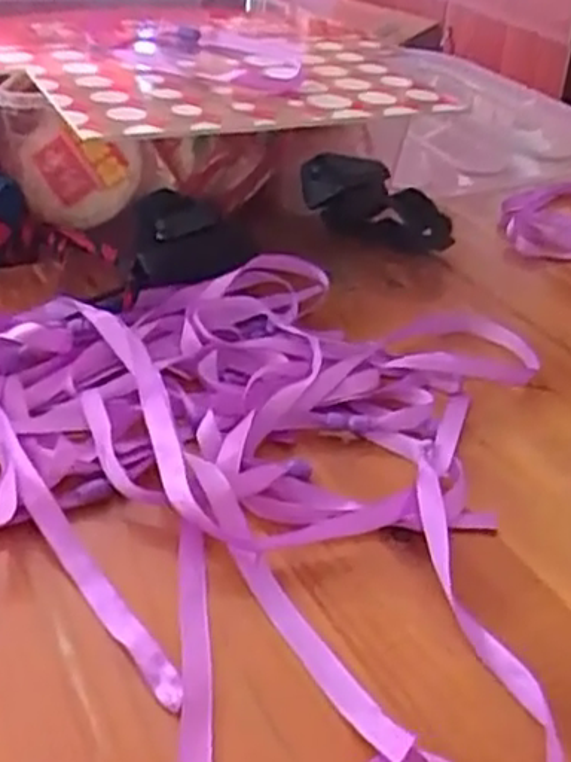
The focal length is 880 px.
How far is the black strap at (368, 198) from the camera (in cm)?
57.8
